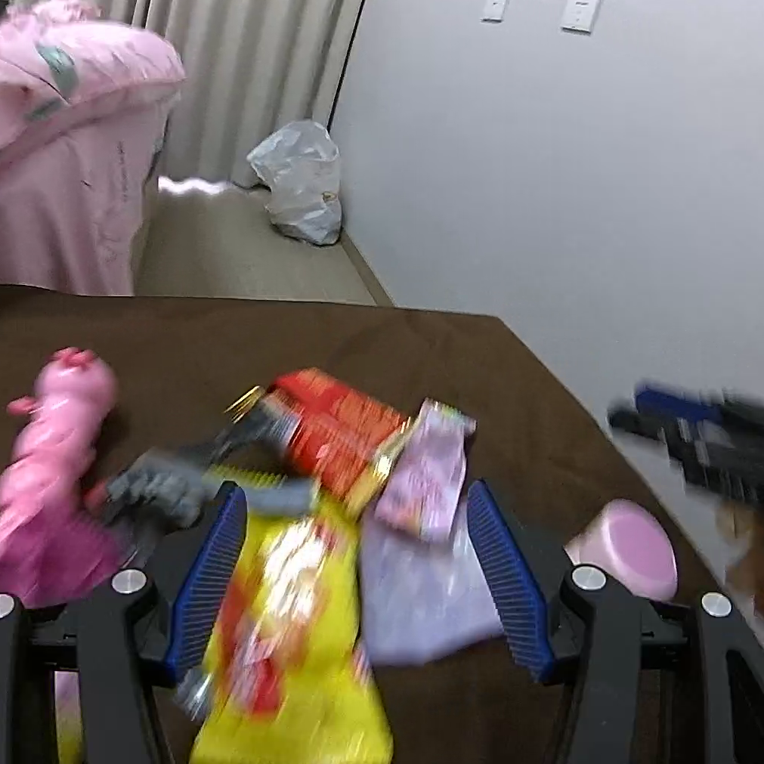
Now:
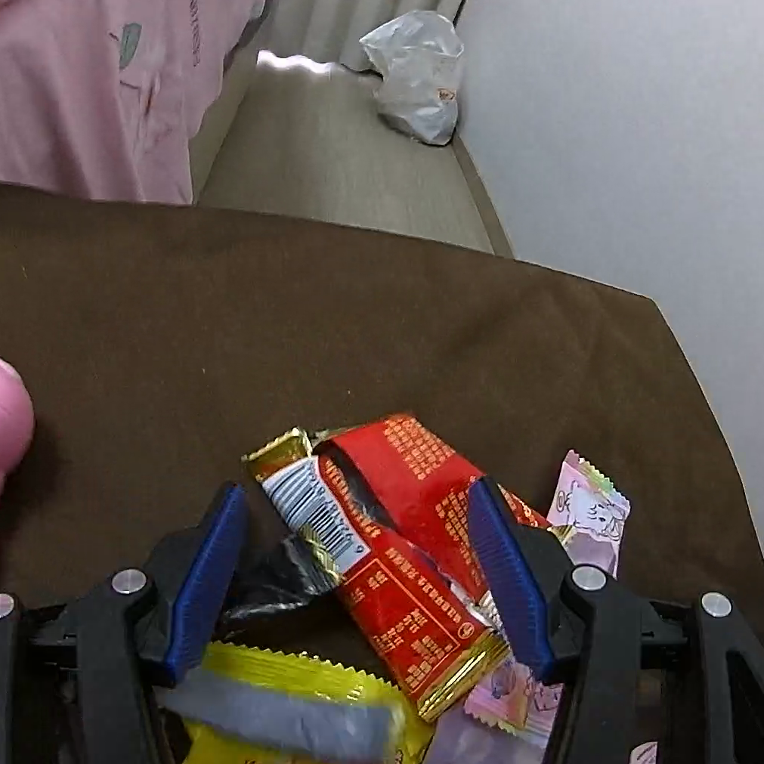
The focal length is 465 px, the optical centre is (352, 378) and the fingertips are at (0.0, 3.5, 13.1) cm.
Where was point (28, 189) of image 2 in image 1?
[46, 290]
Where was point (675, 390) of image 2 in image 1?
[517, 366]
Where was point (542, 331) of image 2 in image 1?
[400, 344]
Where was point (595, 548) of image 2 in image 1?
[444, 438]
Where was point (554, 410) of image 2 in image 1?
[411, 382]
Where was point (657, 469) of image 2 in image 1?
[505, 410]
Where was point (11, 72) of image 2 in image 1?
[29, 209]
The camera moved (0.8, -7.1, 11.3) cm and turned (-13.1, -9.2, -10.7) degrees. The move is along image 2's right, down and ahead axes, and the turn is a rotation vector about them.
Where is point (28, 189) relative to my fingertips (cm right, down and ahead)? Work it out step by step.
In image 1: (46, 290)
Lens distortion: too large to triangulate
Estimated depth ≈ 16.4 cm
Right of the camera ≈ -15.1 cm
Down from the camera ≈ -8.8 cm
From the fingertips = (right, down, depth) − fingertips = (-15.1, -8.8, 16.4) − (0.0, 3.5, 13.1) = (-15.1, -12.3, 3.3) cm
Would closing now pinch that exact spot? no
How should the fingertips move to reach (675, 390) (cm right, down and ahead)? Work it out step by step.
In image 1: (517, 366)
Lens distortion: large, but it mostly cancels out here
Without the rotation = (517, 366) rotated by (13.1, 9.2, 10.7) degrees = (622, 295)
Disparity in y = 295 − 390 = -95 px
Pixels from centre = 295 − 378 = -83 px
Depth = (focal length × move down − pixels from centre × move ahead) ÷ disparity = (465 × (-7.1) − (-83) × 11.3) ÷ (-95) = (-3301.5 − (-937.9)) ÷ (-95) = -2363.6 ÷ (-95) = 24.9 cm
Right of the camera ≈ 21.1 cm
Down from the camera ≈ 0.8 cm
From the fingertips = (right, down, depth) − fingertips = (21.1, 0.8, 24.9) − (0.0, 3.5, 13.1) = (21.1, -2.7, 11.8) cm
Would closing now pinch that exact spot? no
